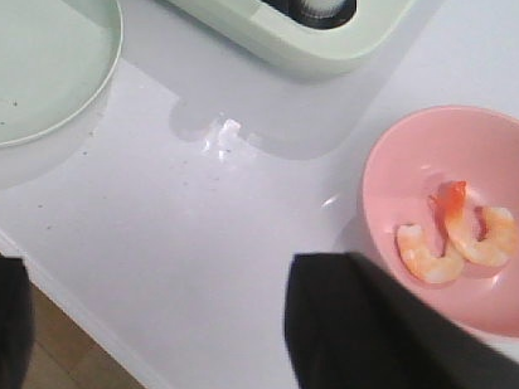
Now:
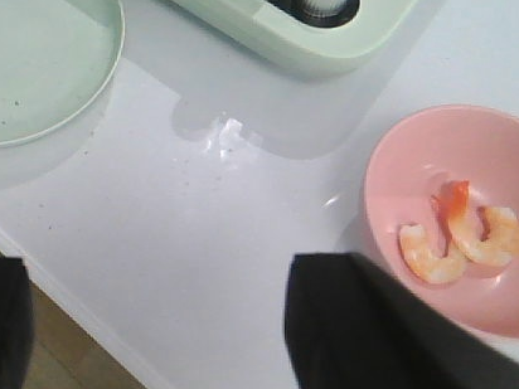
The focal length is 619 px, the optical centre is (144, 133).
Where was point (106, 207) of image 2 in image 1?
[105, 207]
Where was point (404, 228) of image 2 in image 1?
[402, 228]
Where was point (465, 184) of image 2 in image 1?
[462, 185]
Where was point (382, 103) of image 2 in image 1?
[379, 104]
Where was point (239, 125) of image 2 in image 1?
[238, 126]
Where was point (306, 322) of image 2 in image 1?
on the gripper
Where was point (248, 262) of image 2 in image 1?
[247, 262]
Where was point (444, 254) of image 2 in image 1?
[441, 254]
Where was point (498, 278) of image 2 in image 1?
[495, 278]
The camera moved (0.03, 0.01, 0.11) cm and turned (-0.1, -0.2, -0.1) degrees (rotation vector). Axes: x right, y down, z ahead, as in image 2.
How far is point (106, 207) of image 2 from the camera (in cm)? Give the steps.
Match in image 1: (105, 207)
Lens distortion: small
Corrected for the turn = (105, 207) rotated by (0.1, 0.2, 0.1) degrees = (107, 206)
Shift in x = 107 - 106 = 1 px, too small to triangulate
Estimated depth ≈ 38.7 cm
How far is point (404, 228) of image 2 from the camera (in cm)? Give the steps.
Match in image 1: (402, 228)
Lens distortion: small
Corrected for the turn = (402, 228) rotated by (0.1, 0.2, 0.1) degrees = (404, 227)
Shift in y = 227 - 228 = -1 px, too small to triangulate
Estimated depth ≈ 37.2 cm
